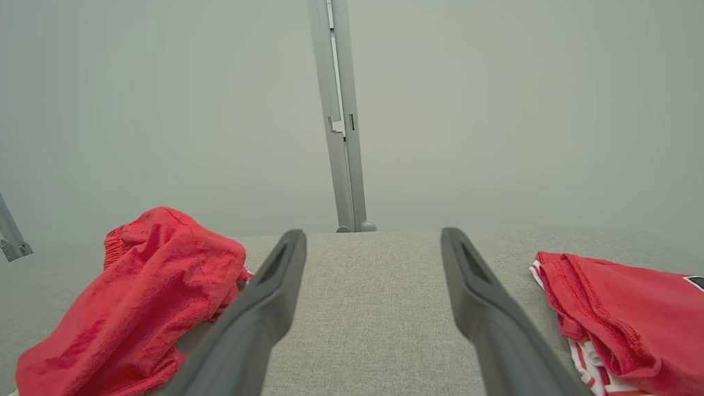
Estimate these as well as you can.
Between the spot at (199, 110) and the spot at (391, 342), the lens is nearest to the spot at (391, 342).
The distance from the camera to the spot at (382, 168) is 31.3 inches.
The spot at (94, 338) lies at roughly 9.8 inches from the camera.
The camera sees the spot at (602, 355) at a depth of 9.0 inches.
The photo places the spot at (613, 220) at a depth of 29.4 inches.
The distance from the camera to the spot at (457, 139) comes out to 29.3 inches.
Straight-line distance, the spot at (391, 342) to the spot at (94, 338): 9.1 inches.
